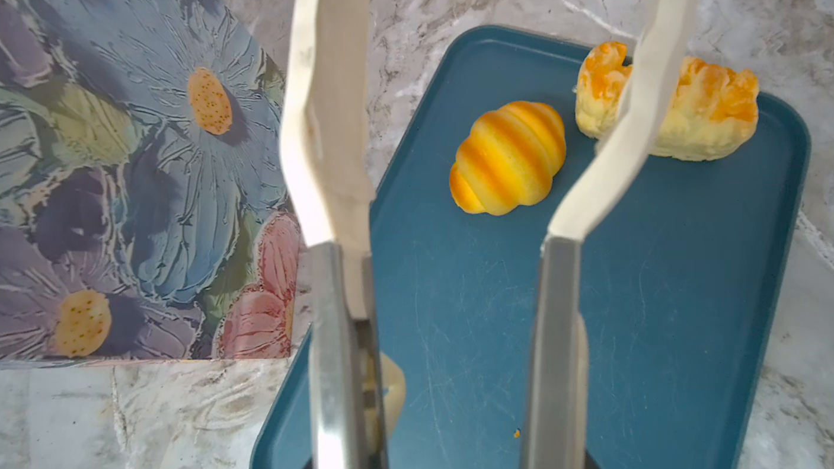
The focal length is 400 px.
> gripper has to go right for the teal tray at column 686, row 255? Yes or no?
Yes.
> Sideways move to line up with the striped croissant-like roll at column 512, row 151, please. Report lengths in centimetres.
Right by 3.8cm.
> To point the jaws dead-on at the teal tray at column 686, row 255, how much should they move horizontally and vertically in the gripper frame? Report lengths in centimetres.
Right by 15.4cm; down by 5.2cm.
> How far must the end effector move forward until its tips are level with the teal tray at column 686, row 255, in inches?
6.4in.
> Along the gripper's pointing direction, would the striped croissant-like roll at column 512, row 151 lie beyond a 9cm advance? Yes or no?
Yes.
